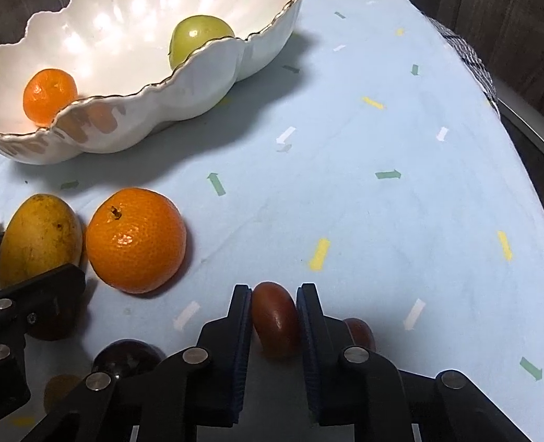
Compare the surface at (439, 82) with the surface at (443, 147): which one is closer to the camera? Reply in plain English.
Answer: In this photo, of the surface at (439, 82) and the surface at (443, 147), the one closer to the camera is the surface at (443, 147).
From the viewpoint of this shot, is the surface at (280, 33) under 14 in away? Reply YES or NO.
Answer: YES
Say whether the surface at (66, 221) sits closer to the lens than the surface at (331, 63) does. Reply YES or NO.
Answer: YES
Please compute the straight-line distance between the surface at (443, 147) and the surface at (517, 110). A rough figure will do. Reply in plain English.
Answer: Measured in 3D, the distance from the surface at (443, 147) to the surface at (517, 110) is 9 in.
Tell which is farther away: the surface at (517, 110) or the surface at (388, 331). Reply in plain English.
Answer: Between the surface at (517, 110) and the surface at (388, 331), the one lying at greater depth is the surface at (517, 110).
